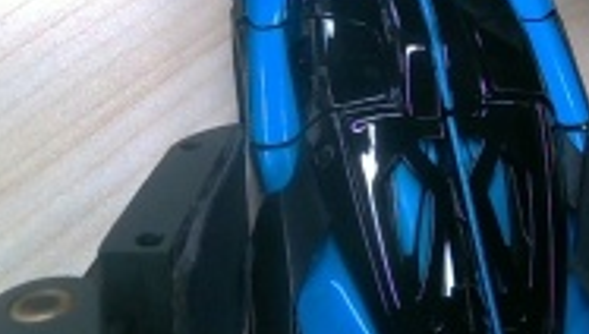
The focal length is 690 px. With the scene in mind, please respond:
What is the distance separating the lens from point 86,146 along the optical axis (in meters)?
0.144

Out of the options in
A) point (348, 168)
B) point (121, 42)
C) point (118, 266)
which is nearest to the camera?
point (118, 266)

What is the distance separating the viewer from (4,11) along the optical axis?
16.0cm

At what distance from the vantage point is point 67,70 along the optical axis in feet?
0.500

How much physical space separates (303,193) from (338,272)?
12 millimetres

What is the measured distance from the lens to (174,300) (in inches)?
2.77

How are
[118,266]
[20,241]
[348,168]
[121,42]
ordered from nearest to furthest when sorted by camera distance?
[118,266]
[348,168]
[20,241]
[121,42]

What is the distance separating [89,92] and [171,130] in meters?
0.020

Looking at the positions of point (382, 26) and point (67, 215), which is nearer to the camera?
point (382, 26)

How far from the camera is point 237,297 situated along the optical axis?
89 mm

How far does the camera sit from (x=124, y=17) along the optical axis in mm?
159

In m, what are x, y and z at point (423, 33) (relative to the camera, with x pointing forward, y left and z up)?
(0.099, -0.019, 0.020)

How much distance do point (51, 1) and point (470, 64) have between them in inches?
4.19

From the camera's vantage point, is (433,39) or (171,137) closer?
(433,39)

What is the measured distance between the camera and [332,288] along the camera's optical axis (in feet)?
0.284

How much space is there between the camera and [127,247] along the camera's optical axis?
0.071 m

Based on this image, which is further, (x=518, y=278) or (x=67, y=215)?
(x=67, y=215)

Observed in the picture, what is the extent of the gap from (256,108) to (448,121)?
2.8 cm

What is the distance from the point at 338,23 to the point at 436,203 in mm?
32

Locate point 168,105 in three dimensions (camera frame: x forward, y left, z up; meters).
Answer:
(0.148, 0.027, 0.013)

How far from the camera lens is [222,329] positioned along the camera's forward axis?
0.082 metres

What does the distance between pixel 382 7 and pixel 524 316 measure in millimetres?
49

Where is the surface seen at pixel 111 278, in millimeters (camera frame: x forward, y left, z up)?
(71, 18, -11)
